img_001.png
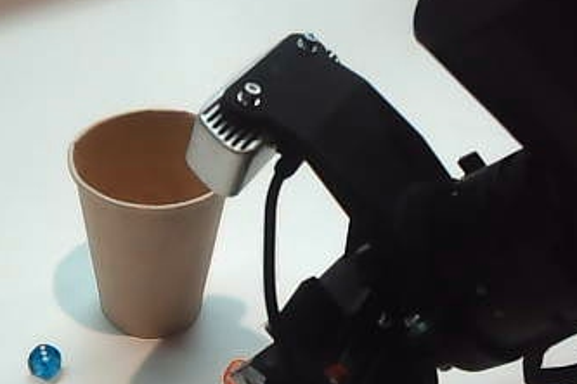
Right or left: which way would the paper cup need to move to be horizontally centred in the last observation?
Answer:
right
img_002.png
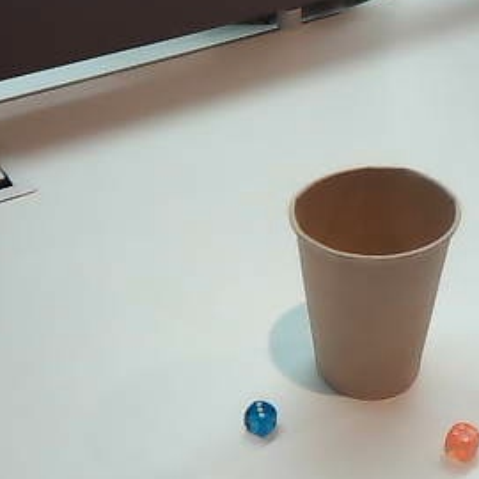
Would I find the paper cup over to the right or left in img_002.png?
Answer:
right
